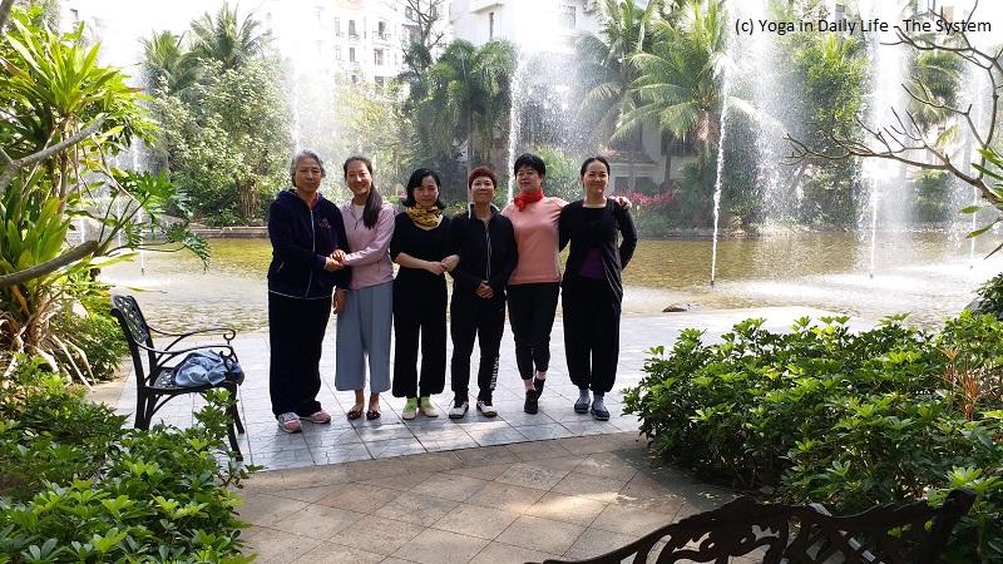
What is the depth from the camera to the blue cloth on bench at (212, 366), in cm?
399.8
